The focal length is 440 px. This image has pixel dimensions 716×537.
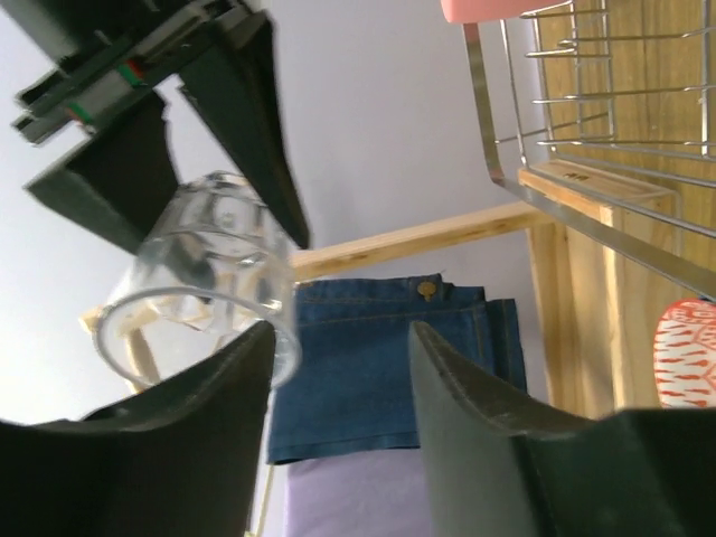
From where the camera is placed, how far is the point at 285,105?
581mm

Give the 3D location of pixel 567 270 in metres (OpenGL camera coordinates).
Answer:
(0.276, 0.005, -0.581)

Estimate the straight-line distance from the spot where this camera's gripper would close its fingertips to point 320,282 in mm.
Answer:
446

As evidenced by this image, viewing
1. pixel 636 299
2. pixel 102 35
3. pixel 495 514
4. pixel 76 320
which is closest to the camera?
pixel 495 514

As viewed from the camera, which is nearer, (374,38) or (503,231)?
(503,231)

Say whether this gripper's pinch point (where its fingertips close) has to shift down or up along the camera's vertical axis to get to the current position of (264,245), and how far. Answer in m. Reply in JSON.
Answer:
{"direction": "up", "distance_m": 0.030}

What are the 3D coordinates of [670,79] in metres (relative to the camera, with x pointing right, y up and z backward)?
(0.222, 0.139, -0.311)

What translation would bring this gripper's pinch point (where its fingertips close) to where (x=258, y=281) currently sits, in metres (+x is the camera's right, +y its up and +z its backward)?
(-0.031, 0.016, -0.013)

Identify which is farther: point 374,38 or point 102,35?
point 374,38

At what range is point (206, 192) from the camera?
7.18 inches

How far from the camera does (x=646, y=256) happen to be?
185mm

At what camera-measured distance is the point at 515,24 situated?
1.771 ft

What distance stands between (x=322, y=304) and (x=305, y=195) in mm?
166

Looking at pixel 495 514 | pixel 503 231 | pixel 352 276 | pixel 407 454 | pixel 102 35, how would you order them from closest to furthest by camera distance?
pixel 495 514, pixel 102 35, pixel 503 231, pixel 407 454, pixel 352 276

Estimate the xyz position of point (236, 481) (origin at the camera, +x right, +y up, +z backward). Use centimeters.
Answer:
(-2.8, -4.6, -9.7)

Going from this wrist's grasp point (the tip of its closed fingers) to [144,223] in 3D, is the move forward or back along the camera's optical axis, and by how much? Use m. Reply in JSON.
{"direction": "forward", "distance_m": 0.025}

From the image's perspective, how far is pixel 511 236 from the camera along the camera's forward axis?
615 mm

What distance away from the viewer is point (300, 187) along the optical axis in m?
0.617

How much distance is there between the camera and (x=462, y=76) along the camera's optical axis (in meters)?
0.563

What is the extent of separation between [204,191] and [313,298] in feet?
1.292

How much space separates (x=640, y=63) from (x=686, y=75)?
5.4 cm

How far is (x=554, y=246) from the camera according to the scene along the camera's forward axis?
1.874ft

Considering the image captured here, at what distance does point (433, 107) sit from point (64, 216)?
500 millimetres

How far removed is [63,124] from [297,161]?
461mm

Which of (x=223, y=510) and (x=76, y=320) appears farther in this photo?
(x=76, y=320)

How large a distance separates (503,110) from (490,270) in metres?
0.218

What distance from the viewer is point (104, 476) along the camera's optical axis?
0.052 meters
